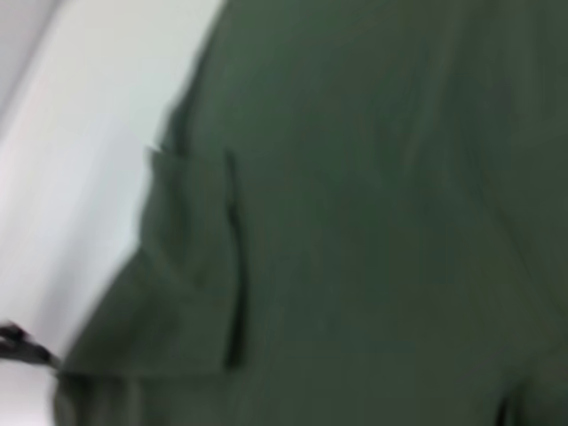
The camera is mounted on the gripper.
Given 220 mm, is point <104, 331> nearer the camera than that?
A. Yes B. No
B
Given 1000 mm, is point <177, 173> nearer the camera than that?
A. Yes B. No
A
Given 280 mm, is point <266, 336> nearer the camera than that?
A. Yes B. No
B
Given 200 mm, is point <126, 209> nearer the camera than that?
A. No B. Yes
A
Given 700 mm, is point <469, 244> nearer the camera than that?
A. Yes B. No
A
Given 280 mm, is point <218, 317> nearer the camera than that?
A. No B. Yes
A
